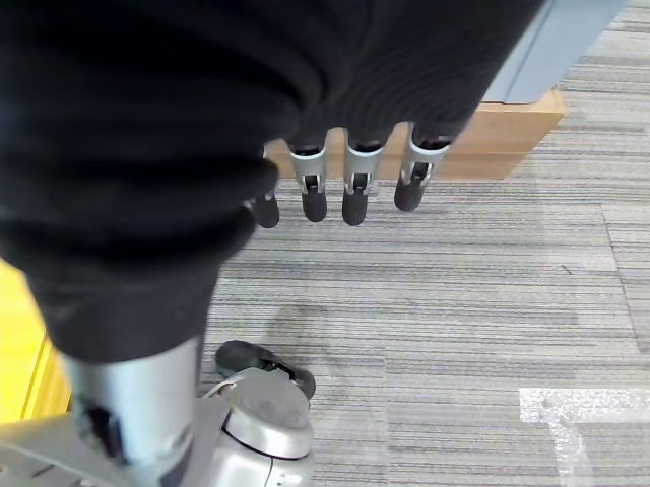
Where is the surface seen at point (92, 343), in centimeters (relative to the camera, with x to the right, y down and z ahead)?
(-6.6, 2.5, 9.7)

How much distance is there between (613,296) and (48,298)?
0.811 metres

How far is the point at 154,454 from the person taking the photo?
145 mm

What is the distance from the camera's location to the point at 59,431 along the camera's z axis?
0.165 meters

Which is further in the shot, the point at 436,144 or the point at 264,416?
the point at 264,416

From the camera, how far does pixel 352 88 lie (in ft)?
0.267

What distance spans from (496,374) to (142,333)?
2.005 feet

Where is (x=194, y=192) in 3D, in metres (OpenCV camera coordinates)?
(-0.023, -0.013, 0.063)

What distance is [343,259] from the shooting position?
628 mm

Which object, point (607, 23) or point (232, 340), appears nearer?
point (607, 23)

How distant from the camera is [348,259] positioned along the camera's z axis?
628 mm

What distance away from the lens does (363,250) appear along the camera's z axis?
63.3cm

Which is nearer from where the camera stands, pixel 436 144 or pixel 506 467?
pixel 436 144

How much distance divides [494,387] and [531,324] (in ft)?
0.449

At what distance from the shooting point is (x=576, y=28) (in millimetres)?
396

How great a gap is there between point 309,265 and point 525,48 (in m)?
0.460

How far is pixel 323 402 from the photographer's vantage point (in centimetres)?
54.5
